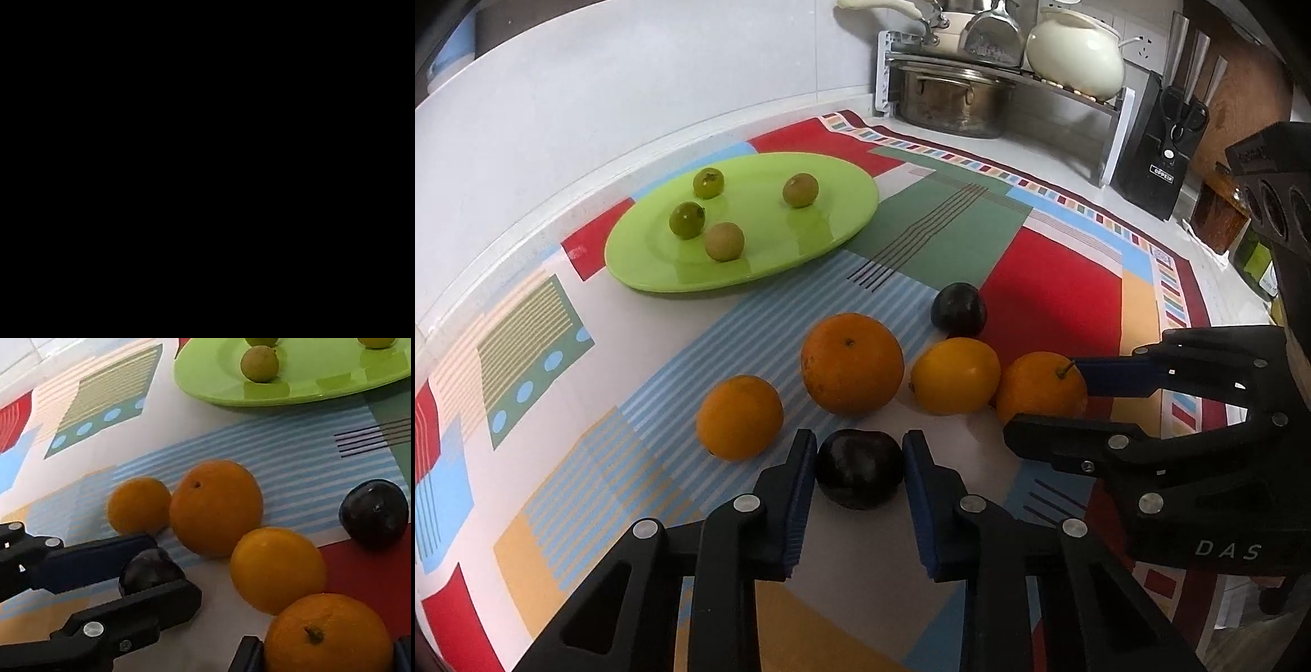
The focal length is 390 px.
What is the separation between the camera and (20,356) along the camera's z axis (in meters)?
0.448

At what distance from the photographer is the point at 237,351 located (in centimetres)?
30.0

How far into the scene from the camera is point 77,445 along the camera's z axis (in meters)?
0.320

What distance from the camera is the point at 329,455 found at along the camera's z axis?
0.190 metres

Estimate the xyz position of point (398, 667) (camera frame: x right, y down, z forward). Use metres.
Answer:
(0.050, 0.044, 0.088)

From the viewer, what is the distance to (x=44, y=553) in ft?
0.509

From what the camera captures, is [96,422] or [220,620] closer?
[220,620]

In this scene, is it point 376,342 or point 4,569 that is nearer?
point 4,569

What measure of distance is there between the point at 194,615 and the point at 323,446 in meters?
0.111

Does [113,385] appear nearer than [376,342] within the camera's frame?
No

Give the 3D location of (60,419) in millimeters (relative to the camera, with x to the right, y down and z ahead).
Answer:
(-158, -89, 382)

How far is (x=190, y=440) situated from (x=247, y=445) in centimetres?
4.4

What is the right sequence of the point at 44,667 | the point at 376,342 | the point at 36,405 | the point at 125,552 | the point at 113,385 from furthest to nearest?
1. the point at 36,405
2. the point at 113,385
3. the point at 376,342
4. the point at 125,552
5. the point at 44,667

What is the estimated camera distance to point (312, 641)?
0.095 meters

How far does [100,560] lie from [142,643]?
0.158ft

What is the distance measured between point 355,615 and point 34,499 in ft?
0.889

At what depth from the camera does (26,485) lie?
0.319 metres

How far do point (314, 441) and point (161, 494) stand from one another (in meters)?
0.086

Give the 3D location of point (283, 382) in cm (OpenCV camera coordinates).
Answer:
(4.8, -8.2, 24.4)

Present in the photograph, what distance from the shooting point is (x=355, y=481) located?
6.77 inches

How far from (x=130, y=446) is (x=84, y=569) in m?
0.134

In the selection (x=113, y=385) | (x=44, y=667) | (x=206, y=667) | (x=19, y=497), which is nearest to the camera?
(x=44, y=667)

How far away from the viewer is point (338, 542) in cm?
15.4
